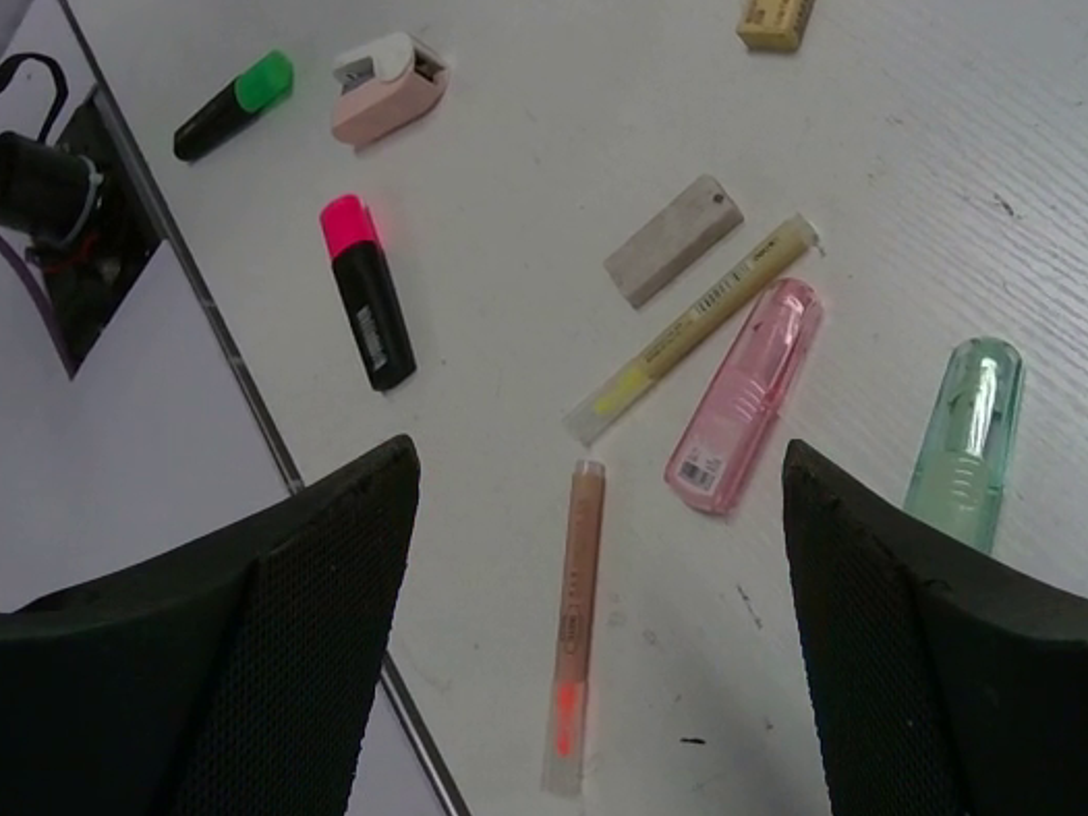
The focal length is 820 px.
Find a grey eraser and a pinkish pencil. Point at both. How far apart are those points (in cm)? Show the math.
Grey eraser: at (672, 241), depth ~ 30.7 cm
Pinkish pencil: at (575, 622), depth ~ 29.9 cm
Difference across the image ~ 14.6 cm
Depth difference = 30.7 - 29.9 = 0.8 cm
Total distance = sqrt(difference across the image**2 + depth difference**2) = sqrt(14.6**2 + 0.8**2) = 14.6 cm
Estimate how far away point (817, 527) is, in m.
0.121
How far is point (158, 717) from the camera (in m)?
0.068
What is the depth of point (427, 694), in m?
0.337
